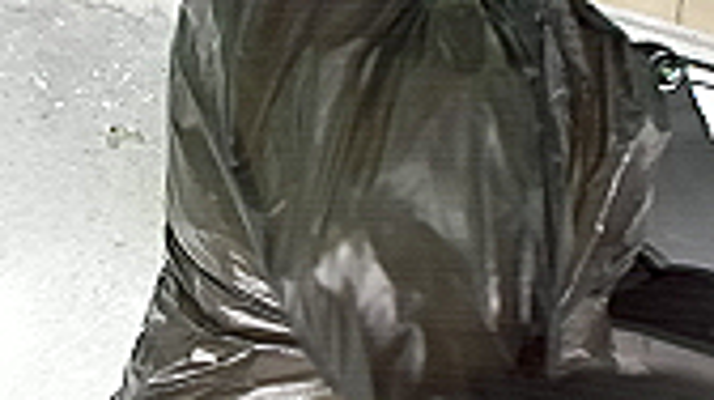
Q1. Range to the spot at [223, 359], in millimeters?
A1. 148 millimeters

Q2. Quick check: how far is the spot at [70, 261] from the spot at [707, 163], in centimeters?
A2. 96.5 centimeters

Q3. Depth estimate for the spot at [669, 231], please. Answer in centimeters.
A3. 52.8 centimeters

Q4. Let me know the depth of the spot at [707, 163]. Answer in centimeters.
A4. 55.3 centimeters

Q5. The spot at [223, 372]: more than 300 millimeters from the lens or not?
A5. no

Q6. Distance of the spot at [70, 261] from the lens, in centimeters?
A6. 60.2 centimeters

